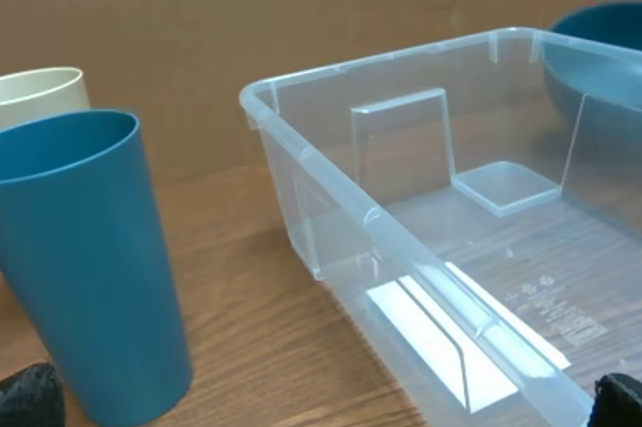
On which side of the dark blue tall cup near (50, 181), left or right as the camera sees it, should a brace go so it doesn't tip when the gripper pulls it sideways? right
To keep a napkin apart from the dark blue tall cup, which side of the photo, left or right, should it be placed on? right
